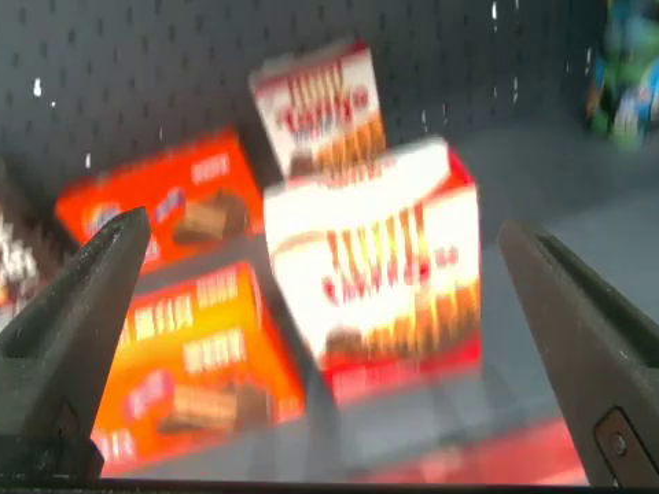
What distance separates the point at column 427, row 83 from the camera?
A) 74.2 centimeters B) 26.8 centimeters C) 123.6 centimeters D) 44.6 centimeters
D
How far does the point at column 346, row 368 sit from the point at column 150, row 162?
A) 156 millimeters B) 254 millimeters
B
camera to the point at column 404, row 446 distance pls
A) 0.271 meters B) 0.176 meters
A
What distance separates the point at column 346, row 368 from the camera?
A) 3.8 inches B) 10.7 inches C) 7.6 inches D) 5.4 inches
B
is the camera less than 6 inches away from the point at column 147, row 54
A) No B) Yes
A
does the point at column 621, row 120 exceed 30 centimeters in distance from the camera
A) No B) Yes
B
